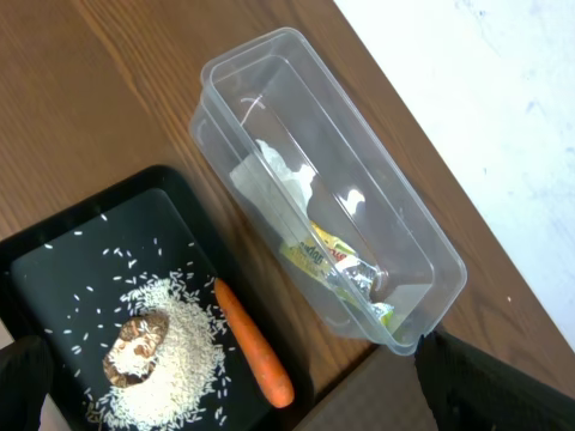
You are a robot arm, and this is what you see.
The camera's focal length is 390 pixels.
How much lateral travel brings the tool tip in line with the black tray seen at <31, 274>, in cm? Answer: Approximately 17.8 centimetres left.
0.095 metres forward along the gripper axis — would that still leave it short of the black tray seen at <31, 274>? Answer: yep
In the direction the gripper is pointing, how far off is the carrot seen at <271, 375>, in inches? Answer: It's 7.6 inches.
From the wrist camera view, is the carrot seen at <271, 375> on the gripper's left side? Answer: nope
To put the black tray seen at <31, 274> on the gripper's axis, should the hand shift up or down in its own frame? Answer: You'd move down.
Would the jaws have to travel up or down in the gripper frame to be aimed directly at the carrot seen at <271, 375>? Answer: You'd move down.
